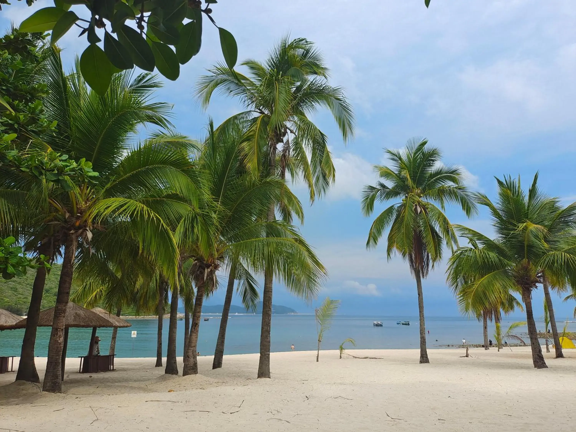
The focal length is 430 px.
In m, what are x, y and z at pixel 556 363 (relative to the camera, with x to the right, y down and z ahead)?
(10.20, 5.60, 16.27)

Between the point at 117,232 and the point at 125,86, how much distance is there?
10.3ft

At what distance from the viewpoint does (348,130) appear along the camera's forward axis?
42.8ft

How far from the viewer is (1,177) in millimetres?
7332

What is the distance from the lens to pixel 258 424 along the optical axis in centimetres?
619

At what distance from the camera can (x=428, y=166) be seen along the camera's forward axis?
17312 millimetres

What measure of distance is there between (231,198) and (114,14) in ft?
33.8

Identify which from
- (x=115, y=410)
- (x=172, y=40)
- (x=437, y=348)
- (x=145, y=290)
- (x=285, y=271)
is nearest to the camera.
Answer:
(x=172, y=40)

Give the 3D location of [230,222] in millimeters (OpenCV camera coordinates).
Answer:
(-1483, 157, 11102)

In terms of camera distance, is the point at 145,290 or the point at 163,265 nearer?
the point at 163,265

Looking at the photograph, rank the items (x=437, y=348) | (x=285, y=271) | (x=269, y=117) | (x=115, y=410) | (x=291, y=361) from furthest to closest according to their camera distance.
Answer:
(x=437, y=348)
(x=291, y=361)
(x=269, y=117)
(x=285, y=271)
(x=115, y=410)

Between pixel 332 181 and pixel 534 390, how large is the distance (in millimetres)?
7568

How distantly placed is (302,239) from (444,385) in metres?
4.88

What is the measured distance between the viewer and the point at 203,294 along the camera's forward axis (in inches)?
442

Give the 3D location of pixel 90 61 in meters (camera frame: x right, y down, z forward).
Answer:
(-0.43, -0.33, 0.92)

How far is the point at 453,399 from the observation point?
27.2ft

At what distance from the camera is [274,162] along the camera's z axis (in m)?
12.9

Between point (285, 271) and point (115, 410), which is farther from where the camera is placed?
point (285, 271)

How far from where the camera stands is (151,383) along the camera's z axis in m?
11.3

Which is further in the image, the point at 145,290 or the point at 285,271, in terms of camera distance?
the point at 145,290

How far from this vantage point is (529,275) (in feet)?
48.9

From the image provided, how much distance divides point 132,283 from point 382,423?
324 inches

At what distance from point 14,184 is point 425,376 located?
11774 mm
